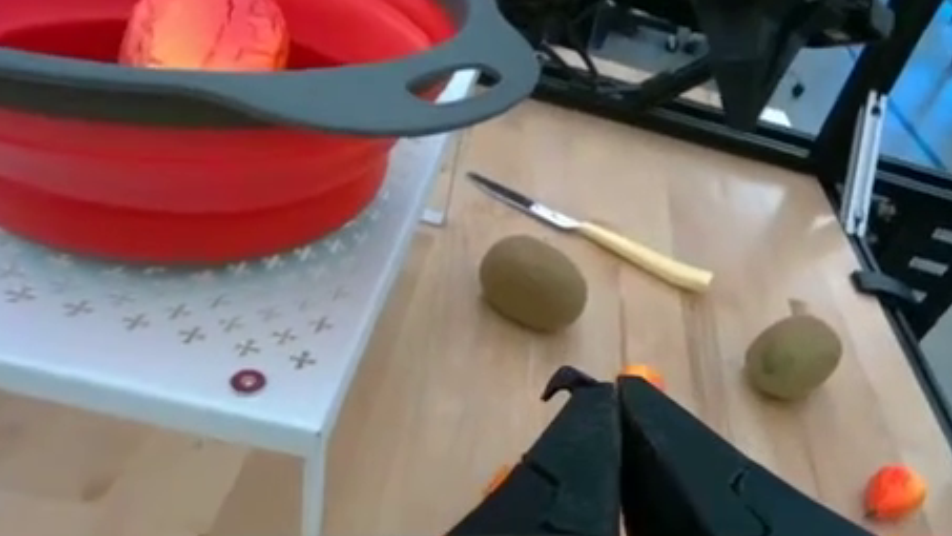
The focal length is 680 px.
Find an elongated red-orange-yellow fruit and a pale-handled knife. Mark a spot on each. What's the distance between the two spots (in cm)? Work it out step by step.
Elongated red-orange-yellow fruit: at (209, 19), depth ≈ 22.4 cm
Pale-handled knife: at (675, 272), depth ≈ 51.8 cm
Offset in the image plane ≈ 22.5 cm
Depth offset = 51.8 - 22.4 = 29.4 cm
Total distance = sqrt(offset in the image plane^2 + depth offset^2) = sqrt(22.5^2 + 29.4^2) = 37.0 cm
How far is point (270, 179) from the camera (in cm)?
18.3
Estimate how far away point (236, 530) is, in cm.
29.3
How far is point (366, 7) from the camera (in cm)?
28.3
